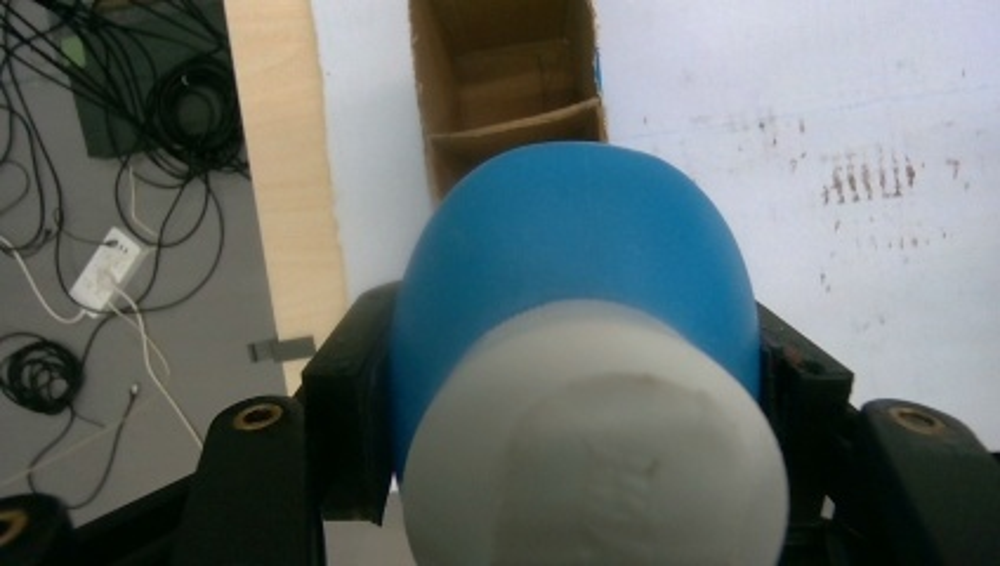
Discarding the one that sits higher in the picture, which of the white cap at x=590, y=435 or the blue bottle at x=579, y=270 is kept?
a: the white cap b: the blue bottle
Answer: a
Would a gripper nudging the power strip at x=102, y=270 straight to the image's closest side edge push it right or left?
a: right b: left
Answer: b
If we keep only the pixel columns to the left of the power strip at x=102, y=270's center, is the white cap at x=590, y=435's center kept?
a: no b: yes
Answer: a
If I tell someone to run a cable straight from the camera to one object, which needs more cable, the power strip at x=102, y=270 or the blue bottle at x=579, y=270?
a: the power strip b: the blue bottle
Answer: a
